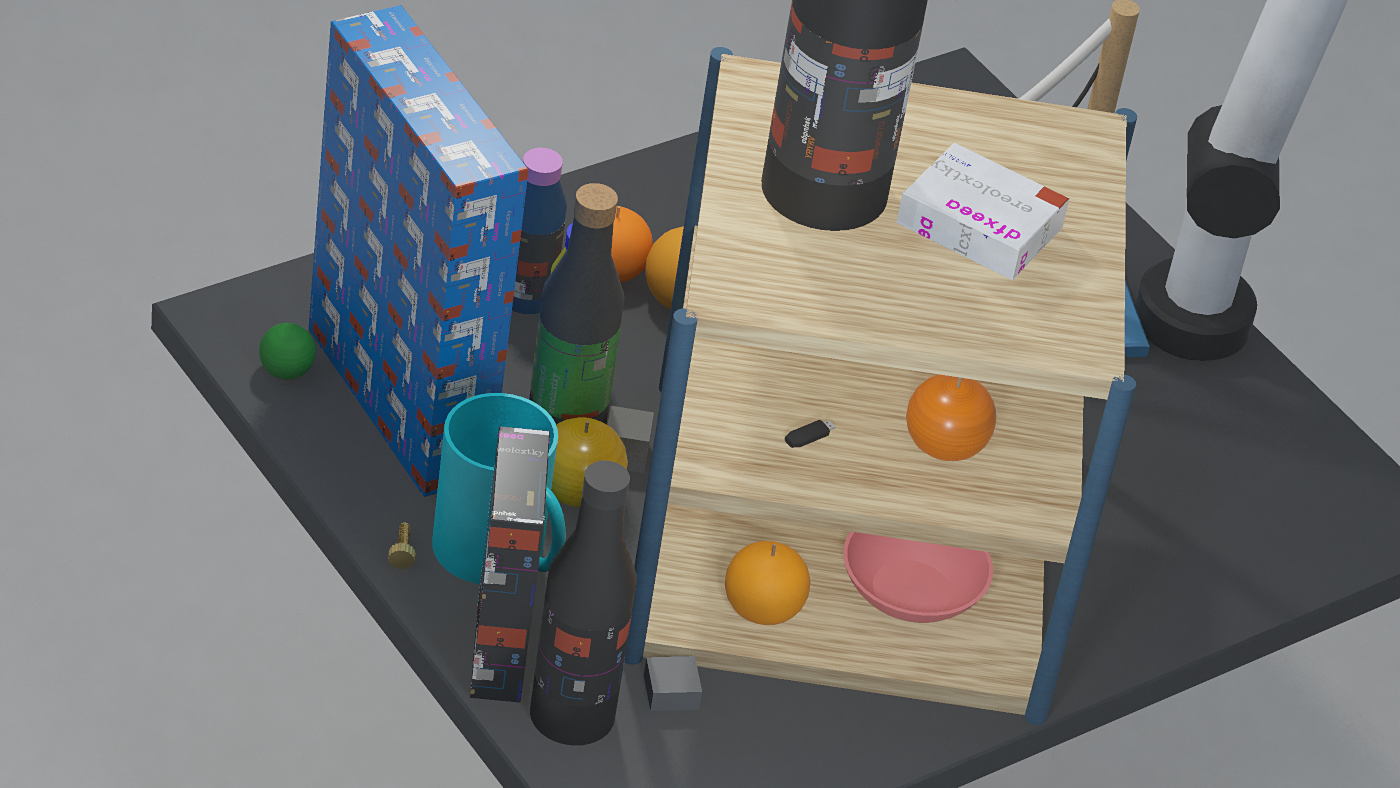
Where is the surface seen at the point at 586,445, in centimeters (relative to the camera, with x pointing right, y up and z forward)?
(-8.3, -3.8, 283.3)

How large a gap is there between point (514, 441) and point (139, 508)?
1142 millimetres

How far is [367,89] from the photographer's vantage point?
2.753 meters

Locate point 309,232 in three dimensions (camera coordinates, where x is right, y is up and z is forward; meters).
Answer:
(-0.407, 0.168, 4.050)

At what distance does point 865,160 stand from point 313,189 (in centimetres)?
159.4

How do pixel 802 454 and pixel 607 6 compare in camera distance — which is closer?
pixel 802 454

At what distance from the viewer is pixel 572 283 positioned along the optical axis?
280.7cm

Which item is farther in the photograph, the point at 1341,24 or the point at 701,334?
the point at 1341,24

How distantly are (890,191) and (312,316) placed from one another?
0.523m

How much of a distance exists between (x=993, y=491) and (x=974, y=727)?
0.599 ft

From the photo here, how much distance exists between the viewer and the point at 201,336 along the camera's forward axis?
295.9 centimetres

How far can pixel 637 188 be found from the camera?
3154 mm

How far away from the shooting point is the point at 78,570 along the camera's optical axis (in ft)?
11.980

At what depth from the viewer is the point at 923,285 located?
2602mm

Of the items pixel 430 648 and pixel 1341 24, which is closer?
pixel 430 648

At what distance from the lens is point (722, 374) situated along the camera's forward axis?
2743 mm

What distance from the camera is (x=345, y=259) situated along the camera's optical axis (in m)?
2.874
